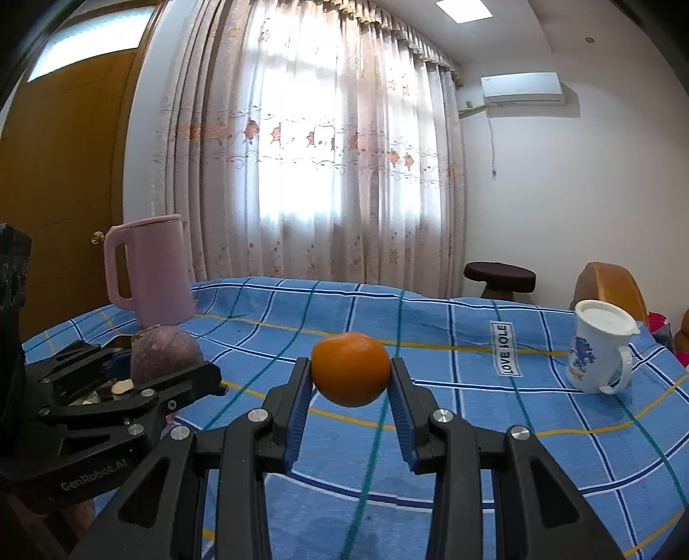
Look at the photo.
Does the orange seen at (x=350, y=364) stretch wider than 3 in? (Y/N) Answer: N
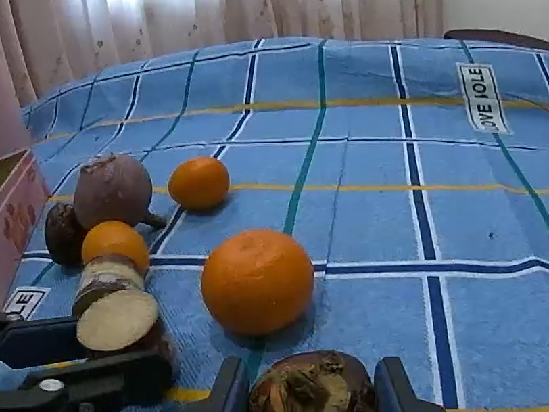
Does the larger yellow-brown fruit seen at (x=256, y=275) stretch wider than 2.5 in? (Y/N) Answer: N
